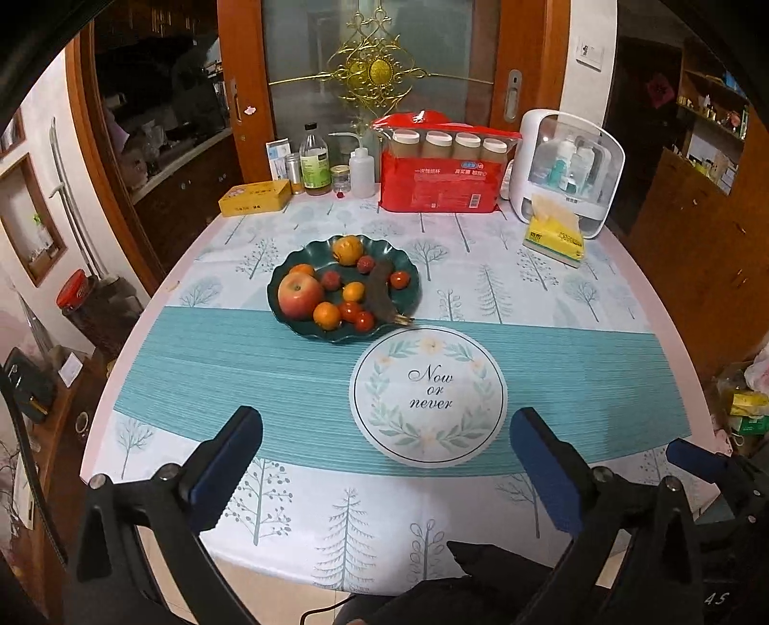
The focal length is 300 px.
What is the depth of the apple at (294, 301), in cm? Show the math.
Physical span ≈ 6.6 cm
Edge pixels: (286, 315), (311, 276)
Span in the image = √((311 − 286)² + (315 − 276)²) = 46 px
Distance = focal length × physical span / span in the image = 300 × 6.6 / 46 = 43.0 cm
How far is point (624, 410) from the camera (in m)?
0.33
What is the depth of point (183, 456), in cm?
29.4
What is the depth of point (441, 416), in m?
0.34
